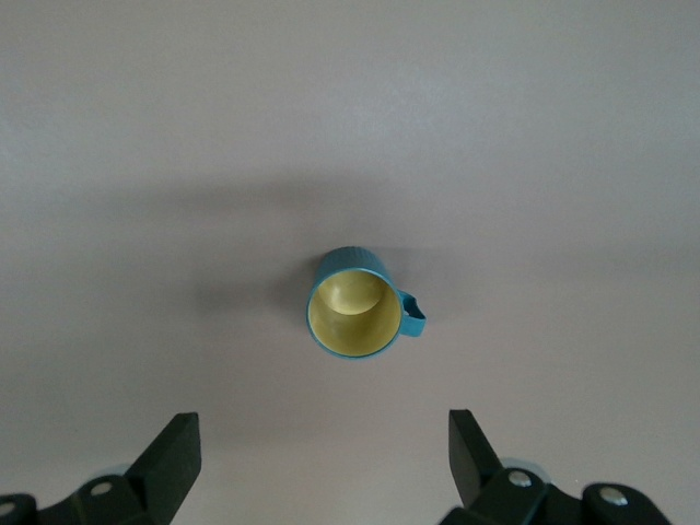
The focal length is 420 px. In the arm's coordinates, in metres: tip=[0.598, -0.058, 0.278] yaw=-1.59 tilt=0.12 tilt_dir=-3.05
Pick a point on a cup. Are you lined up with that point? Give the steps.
Cup: pixel (358, 312)
Going straight down, the gripper lands at: (334, 276)
Offset right in the image: about 0.023 m
Offset up in the image: about -0.059 m
Image right, in the arm's axes = (cos(yaw), sin(yaw)) = (cos(-1.59), sin(-1.59)) = (-0.019, -1.000)
Image up, in the arm's axes = (-sin(yaw), cos(yaw)) = (1.000, -0.019)
Move = offset right * image right + offset up * image up = 0.023 * (-0.019, -1.000) + (-0.059) * (1.000, -0.019) = (-0.059, -0.022) m
New position = tip + move = (0.598, -0.058) + (-0.059, -0.022) = (0.539, -0.080) m
Distance to move = sqrt((-0.059)^2 + (-0.022)^2) = 0.063 m
Lined up (within 0.02 m)? 0.063 >= 0.02, so no
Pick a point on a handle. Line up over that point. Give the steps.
Handle: pixel (413, 319)
Going straight down, the gripper lands at: (334, 276)
Offset right in the image: about 0.070 m
Offset up in the image: about -0.039 m
Image right, in the arm's axes = (cos(yaw), sin(yaw)) = (cos(-1.59), sin(-1.59)) = (-0.019, -1.000)
Image up, in the arm's axes = (-sin(yaw), cos(yaw)) = (1.000, -0.019)
Move = offset right * image right + offset up * image up = 0.070 * (-0.019, -1.000) + (-0.039) * (1.000, -0.019) = (-0.040, -0.069) m
New position = tip + move = (0.598, -0.058) + (-0.040, -0.069) = (0.558, -0.127) m
Distance to move = sqrt((-0.040)^2 + (-0.069)^2) = 0.080 m
Lined up before the move (within 0.02 m)? 0.080 >= 0.02, so no
